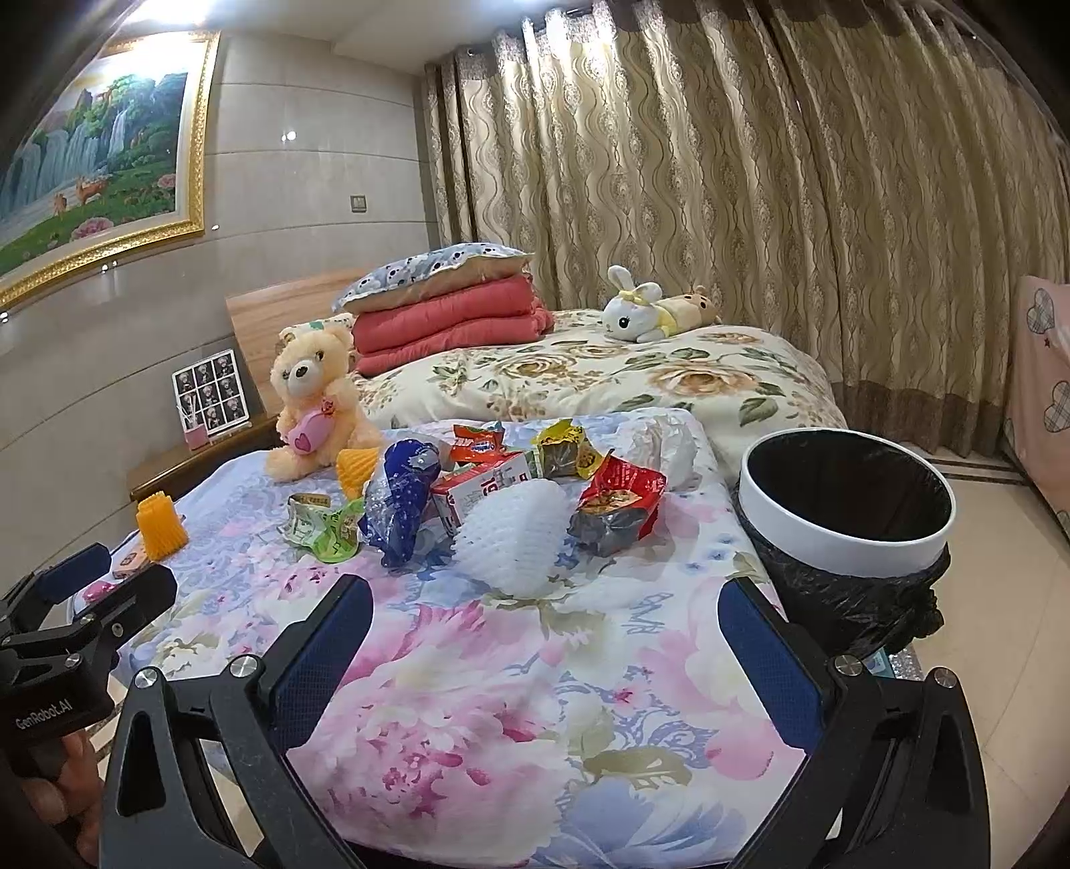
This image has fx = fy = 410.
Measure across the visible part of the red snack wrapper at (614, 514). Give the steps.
Physical size ≈ 7.6 cm
Opposite edges: (597, 555), (637, 465)
Apparent size = √((637 - 597)² + (555 - 465)²) = 98 px
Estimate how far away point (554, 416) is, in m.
0.702
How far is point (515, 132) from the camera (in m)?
1.472
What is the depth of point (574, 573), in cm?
27.4
